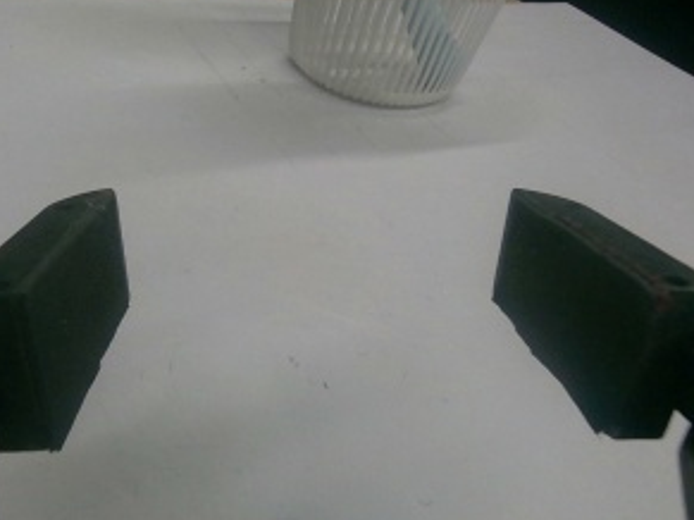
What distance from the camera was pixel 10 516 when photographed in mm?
120

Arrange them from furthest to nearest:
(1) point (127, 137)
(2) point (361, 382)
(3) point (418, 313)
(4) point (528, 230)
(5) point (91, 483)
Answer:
(1) point (127, 137) → (3) point (418, 313) → (2) point (361, 382) → (5) point (91, 483) → (4) point (528, 230)

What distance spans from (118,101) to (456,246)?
19.0cm

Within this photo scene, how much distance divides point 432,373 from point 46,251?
6.01 inches

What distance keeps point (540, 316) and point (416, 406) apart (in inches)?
3.74

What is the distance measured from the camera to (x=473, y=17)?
317 millimetres

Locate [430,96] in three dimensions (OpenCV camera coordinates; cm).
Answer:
(5.4, -10.8, 35.0)

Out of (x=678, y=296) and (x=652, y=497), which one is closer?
(x=678, y=296)

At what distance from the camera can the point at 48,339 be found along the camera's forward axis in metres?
0.07

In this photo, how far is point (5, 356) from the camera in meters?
0.07

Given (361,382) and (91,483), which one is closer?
(91,483)

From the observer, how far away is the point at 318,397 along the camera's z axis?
175 mm

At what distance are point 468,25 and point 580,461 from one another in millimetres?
247

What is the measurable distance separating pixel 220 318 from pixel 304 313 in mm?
33

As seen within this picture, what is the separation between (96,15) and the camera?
12.69 inches

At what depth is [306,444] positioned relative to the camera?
16.1 centimetres

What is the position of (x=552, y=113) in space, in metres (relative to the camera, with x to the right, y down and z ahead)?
(0.158, -0.114, 0.421)

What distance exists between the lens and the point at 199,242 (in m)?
0.21

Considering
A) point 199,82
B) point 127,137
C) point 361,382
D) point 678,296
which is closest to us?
point 678,296

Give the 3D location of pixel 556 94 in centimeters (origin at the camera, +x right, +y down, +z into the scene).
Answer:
(17.4, -13.9, 45.3)

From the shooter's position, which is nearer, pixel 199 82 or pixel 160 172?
pixel 160 172

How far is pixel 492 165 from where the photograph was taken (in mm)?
329
